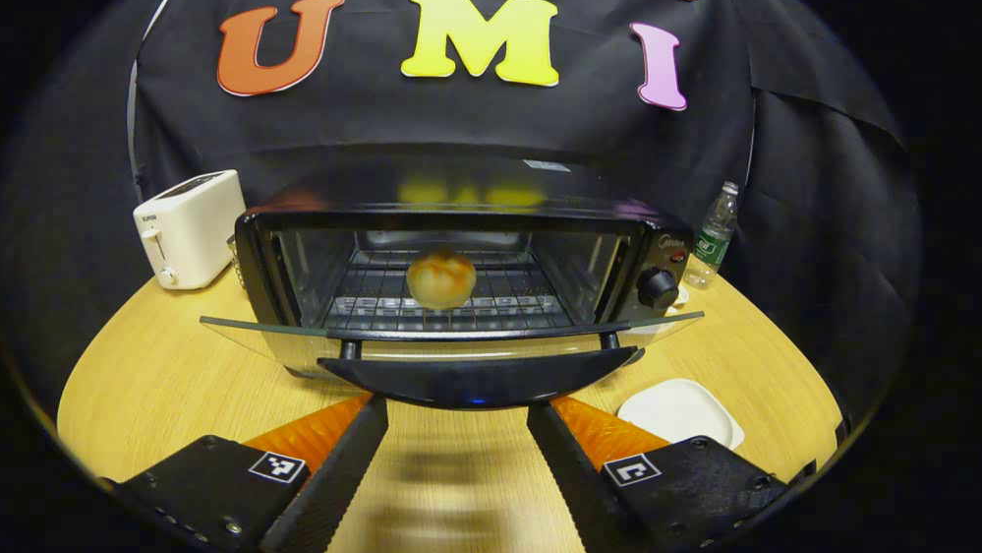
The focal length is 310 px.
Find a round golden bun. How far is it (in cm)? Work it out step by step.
Position in the image: (440, 278)
Endpoints: (409, 289), (476, 272)
Size in pixels = sqrt((476 - 409)**2 + (289 - 272)**2) = 69 px
Actual size ~ 6.1 cm
Depth = focal length * actual size / size in pixels = 310 * 6.1 / 69 = 27.4 cm
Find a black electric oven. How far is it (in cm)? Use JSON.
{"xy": [451, 230], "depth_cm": 17.1}
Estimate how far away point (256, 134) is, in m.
0.48
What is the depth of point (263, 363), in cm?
25.1
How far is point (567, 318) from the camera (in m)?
0.27
